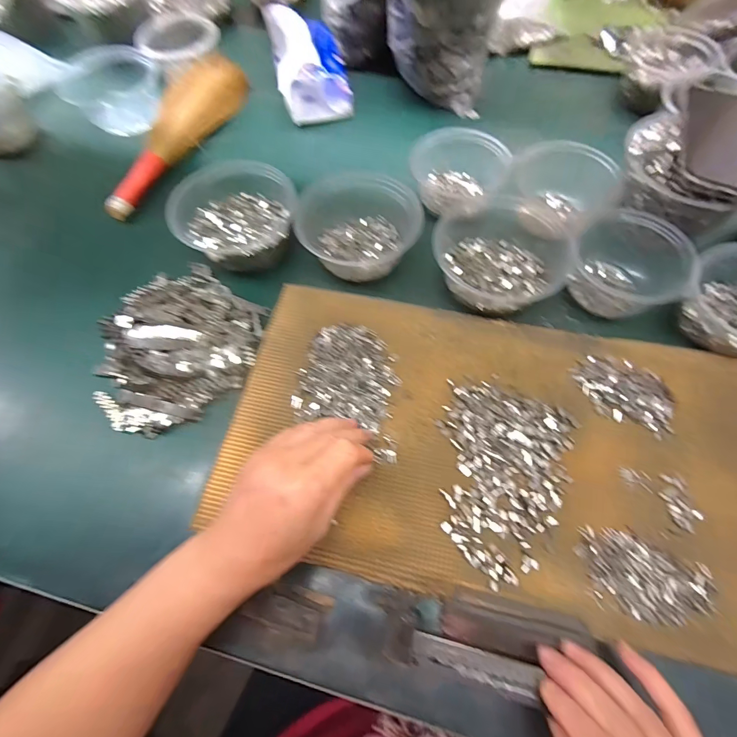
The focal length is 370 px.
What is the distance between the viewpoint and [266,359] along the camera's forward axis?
0.387 m

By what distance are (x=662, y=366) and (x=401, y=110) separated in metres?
0.520

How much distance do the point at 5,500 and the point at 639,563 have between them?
0.542m

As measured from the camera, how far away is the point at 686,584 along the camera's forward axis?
283 mm

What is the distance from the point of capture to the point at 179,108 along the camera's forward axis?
50.9 cm

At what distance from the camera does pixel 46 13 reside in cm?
63.6

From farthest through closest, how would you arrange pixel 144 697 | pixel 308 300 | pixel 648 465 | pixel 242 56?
pixel 242 56
pixel 308 300
pixel 648 465
pixel 144 697

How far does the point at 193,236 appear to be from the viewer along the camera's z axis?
408 mm

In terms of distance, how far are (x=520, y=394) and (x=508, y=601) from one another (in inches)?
6.93

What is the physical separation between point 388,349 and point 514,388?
0.130 meters

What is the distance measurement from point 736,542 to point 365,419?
1.031ft

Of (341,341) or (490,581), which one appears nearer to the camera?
(490,581)

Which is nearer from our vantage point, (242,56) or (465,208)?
(465,208)

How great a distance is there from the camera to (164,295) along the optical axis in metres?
0.392

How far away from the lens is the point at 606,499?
0.315m

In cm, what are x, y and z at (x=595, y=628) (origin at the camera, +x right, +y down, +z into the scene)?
(16.8, 19.3, 27.6)

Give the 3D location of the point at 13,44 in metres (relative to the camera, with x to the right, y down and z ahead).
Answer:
(-0.580, -0.529, 0.609)

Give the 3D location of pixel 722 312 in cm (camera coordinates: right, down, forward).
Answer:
(36.7, -5.8, 38.7)

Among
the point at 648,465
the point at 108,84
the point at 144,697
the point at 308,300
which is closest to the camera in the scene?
the point at 144,697

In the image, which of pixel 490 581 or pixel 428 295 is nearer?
pixel 490 581

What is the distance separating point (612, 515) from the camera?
1.012 feet

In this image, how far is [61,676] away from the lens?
9.07 inches

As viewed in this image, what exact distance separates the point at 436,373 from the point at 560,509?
0.157 m
